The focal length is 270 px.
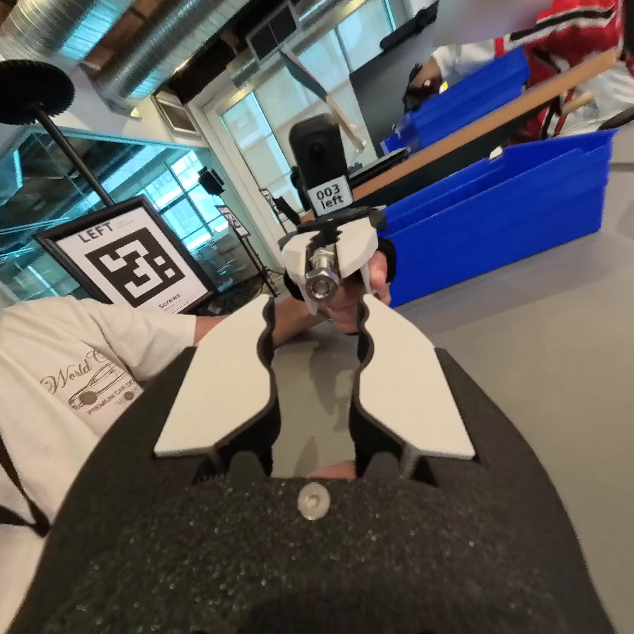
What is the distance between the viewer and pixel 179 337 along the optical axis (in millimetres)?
465

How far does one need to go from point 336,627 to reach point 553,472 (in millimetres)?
177

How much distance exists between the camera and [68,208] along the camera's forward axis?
154.95 inches

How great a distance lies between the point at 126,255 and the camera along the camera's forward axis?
64.4 centimetres

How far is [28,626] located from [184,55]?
13.519 ft

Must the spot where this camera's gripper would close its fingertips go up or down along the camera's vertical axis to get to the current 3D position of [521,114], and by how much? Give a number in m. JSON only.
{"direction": "up", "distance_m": 0.447}

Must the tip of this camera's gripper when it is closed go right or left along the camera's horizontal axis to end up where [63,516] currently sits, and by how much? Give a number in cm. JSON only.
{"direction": "left", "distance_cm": 4.7}

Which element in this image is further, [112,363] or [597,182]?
[112,363]

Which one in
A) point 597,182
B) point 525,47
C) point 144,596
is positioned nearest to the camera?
point 144,596

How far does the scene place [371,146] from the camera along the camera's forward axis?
4027mm

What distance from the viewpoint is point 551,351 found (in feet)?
0.693

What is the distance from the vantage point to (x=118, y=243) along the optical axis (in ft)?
2.085

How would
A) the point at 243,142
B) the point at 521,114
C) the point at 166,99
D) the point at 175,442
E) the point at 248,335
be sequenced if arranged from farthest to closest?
the point at 243,142 → the point at 166,99 → the point at 521,114 → the point at 248,335 → the point at 175,442

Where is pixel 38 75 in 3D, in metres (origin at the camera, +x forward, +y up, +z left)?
(1.163, 1.056, 1.216)

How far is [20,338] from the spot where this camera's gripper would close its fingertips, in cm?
43.6

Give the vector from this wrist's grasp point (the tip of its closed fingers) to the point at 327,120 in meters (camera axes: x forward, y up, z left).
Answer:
(0.079, 0.154, -0.009)

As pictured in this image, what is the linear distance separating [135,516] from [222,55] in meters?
5.294

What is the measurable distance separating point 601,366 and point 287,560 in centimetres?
24.6

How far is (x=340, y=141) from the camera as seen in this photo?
0.764 feet

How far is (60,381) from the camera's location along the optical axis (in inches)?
13.37

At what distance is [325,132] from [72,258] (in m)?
0.647

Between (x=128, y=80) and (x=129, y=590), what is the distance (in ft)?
13.690

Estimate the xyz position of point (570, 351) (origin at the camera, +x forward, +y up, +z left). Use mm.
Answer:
(204, -27, -194)

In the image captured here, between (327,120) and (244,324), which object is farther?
(327,120)

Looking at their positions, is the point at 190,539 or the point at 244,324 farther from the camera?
the point at 244,324

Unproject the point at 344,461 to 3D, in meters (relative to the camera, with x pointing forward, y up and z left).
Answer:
(0.215, -0.117, -0.023)

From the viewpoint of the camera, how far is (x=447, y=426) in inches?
2.63
